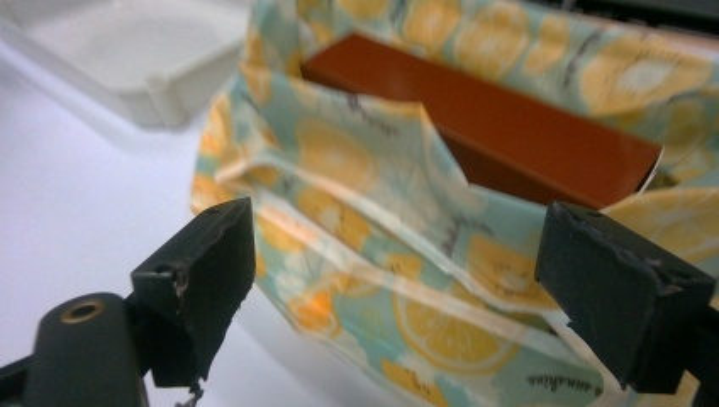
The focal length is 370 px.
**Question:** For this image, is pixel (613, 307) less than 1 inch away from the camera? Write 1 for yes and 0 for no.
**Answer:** 0

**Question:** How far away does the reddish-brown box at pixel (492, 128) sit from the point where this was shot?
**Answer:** 6.8 inches

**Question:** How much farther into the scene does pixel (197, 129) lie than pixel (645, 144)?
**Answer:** 4.6 inches

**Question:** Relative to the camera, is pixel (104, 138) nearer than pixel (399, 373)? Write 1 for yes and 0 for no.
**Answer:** 0

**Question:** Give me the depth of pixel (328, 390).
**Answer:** 5.9 inches

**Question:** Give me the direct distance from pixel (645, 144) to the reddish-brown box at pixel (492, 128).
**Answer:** 2.5 inches

